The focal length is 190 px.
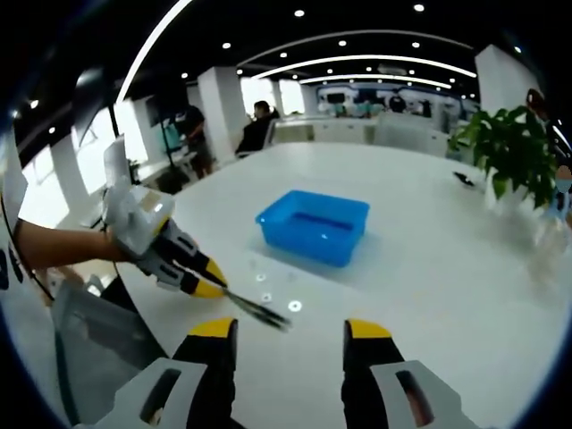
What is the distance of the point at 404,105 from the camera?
11.118ft

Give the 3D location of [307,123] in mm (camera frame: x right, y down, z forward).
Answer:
(277, -1604, 2606)

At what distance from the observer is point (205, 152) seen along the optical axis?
7.671 feet

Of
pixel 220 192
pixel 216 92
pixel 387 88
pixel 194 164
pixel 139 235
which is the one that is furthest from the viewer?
pixel 387 88

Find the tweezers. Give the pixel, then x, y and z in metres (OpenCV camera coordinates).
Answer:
(260, 311), at (-0.038, 0.113, 0.234)

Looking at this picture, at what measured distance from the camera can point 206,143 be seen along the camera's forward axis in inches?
91.02

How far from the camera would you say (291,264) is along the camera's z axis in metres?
0.30

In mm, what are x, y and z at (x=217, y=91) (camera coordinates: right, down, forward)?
(-1362, -2590, 2730)

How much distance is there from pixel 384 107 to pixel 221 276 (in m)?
5.38

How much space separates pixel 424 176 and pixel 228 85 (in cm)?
389.9

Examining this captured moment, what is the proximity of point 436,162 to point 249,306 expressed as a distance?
957 millimetres

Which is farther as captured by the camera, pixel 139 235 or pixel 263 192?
pixel 263 192

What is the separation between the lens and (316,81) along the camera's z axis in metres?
4.59

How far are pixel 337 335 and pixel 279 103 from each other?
5.96 m

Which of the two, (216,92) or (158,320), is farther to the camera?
(216,92)

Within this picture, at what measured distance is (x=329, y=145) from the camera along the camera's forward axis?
3.287 ft

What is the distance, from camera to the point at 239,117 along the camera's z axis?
11.190 ft

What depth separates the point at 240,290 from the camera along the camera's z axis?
0.876ft
